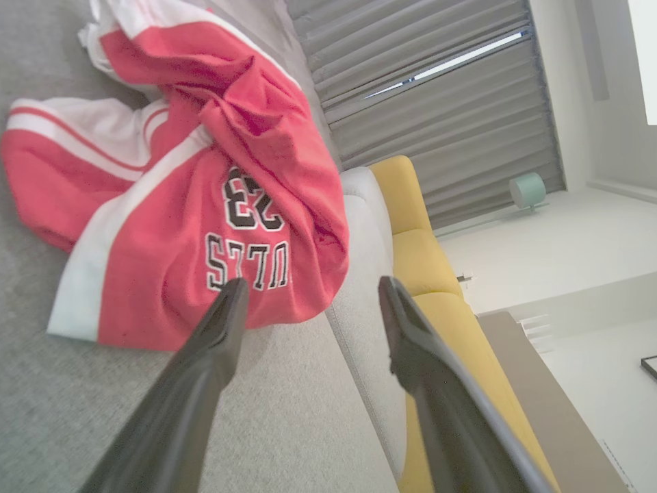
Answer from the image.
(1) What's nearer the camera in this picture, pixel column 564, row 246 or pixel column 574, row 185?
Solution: Looking at pixel column 564, row 246 and pixel column 574, row 185, what sits nearer the lens is pixel column 564, row 246.
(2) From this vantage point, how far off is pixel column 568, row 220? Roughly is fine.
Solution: Pixel column 568, row 220 has a depth from the camera of 2.7 m.
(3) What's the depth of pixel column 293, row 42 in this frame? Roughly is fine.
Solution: Pixel column 293, row 42 has a depth from the camera of 3.0 m.
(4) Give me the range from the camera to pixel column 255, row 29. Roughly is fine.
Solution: Measured from the camera, pixel column 255, row 29 is 1.9 m away.
